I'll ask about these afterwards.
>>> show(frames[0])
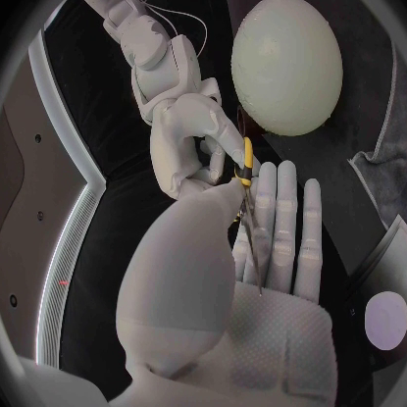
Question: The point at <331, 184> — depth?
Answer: approx. 7.0 in

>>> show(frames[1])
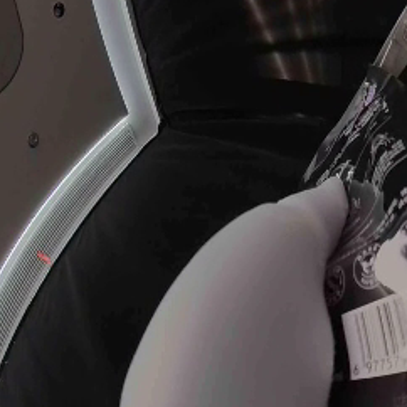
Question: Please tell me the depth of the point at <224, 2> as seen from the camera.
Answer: approx. 35.4 in

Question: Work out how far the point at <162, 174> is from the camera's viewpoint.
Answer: approx. 48.3 in

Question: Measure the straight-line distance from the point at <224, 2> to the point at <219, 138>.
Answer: approx. 21.5 in

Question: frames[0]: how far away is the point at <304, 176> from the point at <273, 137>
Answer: approx. 7.0 in

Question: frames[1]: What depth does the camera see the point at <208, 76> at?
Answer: approx. 45.8 in

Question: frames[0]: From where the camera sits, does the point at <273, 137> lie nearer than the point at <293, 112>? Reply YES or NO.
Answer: NO

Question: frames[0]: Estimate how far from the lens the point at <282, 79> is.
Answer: approx. 4.2 in

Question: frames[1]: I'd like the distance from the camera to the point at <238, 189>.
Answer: approx. 37.6 in

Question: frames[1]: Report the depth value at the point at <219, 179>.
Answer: approx. 40.7 in

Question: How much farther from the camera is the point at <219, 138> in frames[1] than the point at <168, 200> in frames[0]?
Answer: 14.5 in

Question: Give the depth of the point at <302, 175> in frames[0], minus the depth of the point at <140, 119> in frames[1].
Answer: -44.3 in

